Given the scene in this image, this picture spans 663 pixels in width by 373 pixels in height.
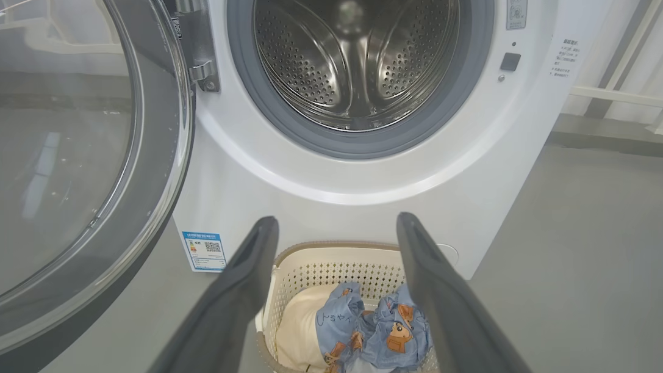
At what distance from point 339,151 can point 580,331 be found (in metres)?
0.584

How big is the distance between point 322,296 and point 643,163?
1.416m

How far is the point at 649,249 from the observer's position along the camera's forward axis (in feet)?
2.421

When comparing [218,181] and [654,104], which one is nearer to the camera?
[218,181]

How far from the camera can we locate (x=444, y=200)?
1.641ft

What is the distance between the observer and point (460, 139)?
44.3 centimetres

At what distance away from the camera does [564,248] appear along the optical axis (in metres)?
0.735

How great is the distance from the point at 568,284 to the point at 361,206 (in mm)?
527

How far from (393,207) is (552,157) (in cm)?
96.4

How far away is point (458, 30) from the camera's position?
1.186 ft

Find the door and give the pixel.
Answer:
(47, 157)

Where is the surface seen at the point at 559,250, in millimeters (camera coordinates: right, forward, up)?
(567, 728, -161)

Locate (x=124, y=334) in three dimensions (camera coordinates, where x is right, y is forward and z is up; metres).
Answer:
(-0.351, 0.530, -0.250)

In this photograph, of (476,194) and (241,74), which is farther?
(476,194)

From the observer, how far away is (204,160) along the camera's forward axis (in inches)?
17.72

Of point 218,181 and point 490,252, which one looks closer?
point 218,181

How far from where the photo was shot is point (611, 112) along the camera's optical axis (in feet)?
4.073

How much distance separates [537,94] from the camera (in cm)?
38.5
